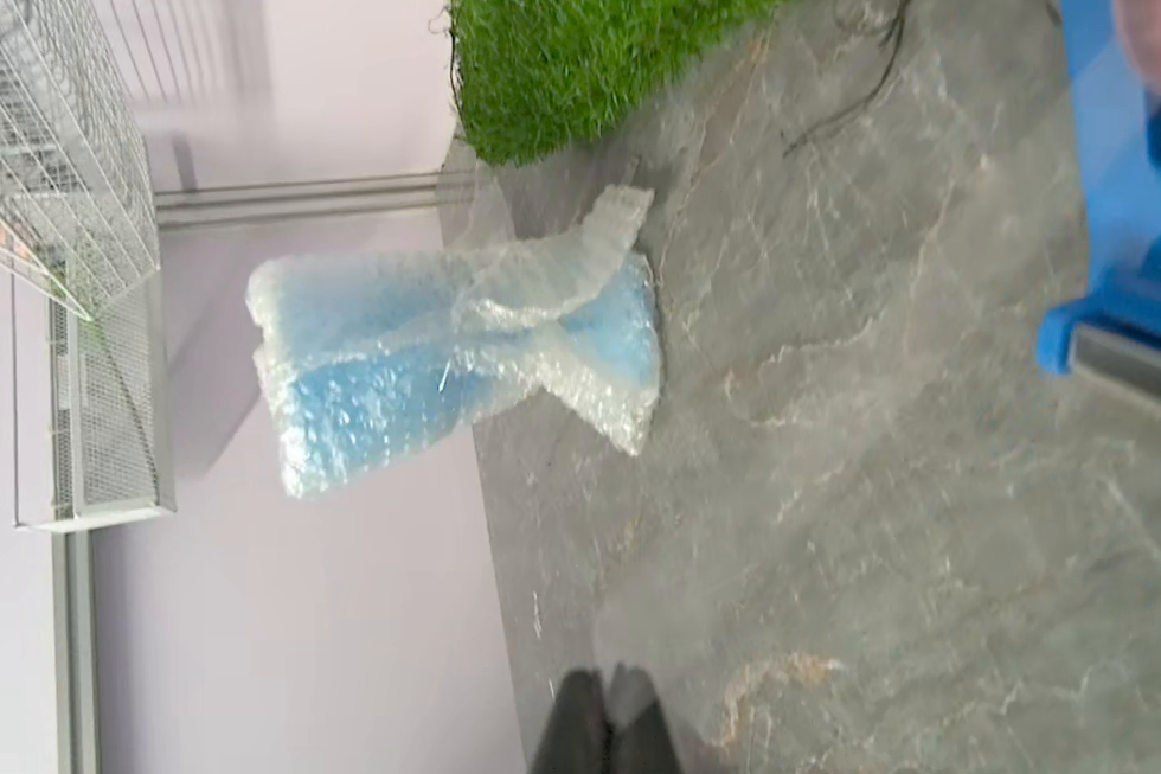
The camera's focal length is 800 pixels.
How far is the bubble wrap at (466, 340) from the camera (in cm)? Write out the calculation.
True size ≈ 17.5 cm
Edge pixels: (257, 367), (654, 316)
Apparent size = √((654 − 257)² + (367 − 316)²) = 400 px
Depth = focal length × true size ÷ apparent size = 800 × 17.5 ÷ 400 = 35.0 cm
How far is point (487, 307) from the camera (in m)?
0.35
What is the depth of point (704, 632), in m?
0.37
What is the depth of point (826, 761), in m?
0.29
